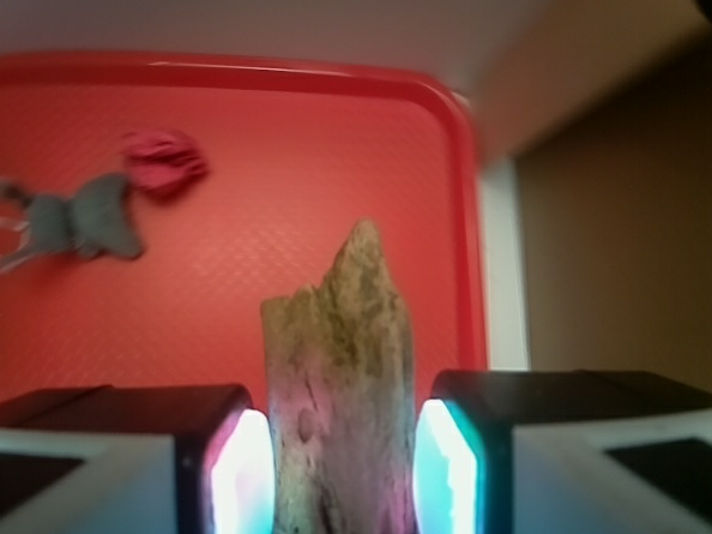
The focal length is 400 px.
(1) How far back from the lens is the spot at column 285, row 95? Tell me briefly.
Solution: About 30.8 centimeters from the camera.
(2) So how far away from us is the spot at column 625, row 136 in this picture? Tell me briefly.
Solution: Estimated at 25.1 centimeters.
(3) So how far away from us is the spot at column 222, row 256 in this picture? Tell me briefly.
Solution: It's 28.5 centimeters away.
